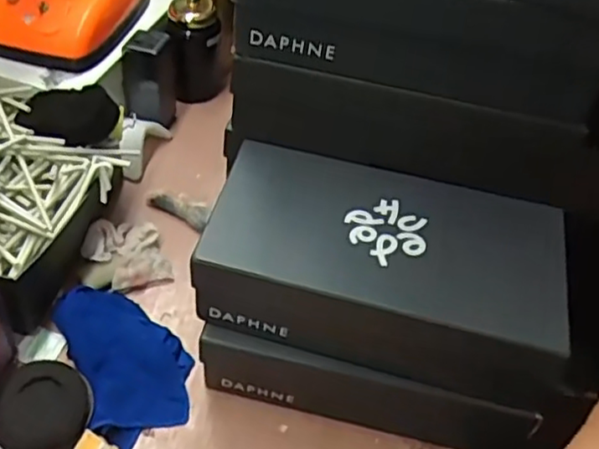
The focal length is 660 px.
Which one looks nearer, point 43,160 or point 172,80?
point 43,160

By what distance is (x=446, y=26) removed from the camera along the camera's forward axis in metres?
0.501

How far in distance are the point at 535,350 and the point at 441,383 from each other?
9.1 cm

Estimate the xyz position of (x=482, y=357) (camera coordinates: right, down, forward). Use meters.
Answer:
(0.142, 0.104, 0.541)

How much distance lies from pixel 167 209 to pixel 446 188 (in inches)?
13.53

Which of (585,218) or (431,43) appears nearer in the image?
(431,43)

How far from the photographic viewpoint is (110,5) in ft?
2.675

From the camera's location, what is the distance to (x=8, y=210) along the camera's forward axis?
655 mm

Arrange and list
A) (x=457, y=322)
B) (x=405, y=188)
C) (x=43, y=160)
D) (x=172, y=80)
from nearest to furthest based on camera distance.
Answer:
(x=457, y=322) < (x=405, y=188) < (x=43, y=160) < (x=172, y=80)

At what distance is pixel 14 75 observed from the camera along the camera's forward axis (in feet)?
2.515

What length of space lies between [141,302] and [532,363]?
395mm

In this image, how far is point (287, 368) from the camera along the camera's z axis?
60.6cm

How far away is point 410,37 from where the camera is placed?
0.516 m

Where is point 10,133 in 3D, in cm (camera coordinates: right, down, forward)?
(-31.4, -9.9, 69.1)

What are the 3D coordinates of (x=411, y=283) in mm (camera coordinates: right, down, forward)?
(88, 47, 541)

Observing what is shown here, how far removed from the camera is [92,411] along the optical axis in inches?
23.98

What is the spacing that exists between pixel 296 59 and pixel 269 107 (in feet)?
0.202

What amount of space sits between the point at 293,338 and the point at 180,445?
156mm

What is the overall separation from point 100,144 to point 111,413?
0.299 meters

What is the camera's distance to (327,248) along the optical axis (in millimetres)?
563

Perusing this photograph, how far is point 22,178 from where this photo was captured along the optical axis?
2.230 feet

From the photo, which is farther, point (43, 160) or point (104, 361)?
point (43, 160)

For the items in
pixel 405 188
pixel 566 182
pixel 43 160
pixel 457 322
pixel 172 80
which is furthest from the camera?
pixel 566 182
